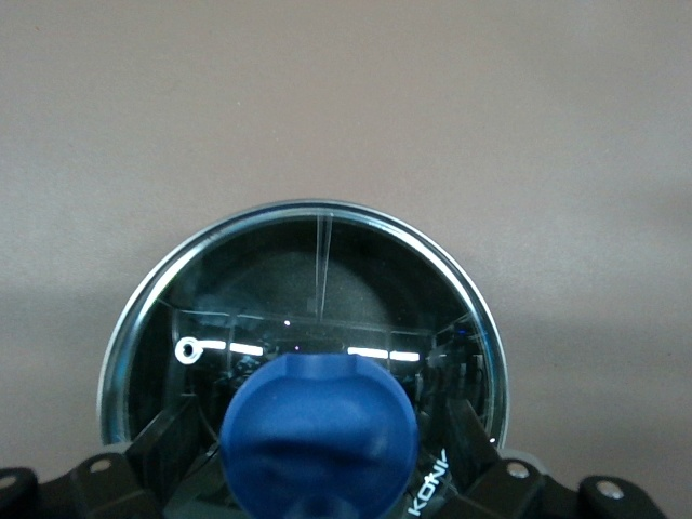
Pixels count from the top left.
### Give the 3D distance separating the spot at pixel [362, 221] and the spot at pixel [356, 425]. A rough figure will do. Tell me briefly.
Looks like 3 inches.

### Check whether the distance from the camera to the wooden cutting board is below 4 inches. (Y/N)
There isn't a wooden cutting board in this view.

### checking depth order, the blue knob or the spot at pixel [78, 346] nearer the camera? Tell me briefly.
The blue knob.

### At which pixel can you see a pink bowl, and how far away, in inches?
I can't tell, because I don't see any pink bowl.

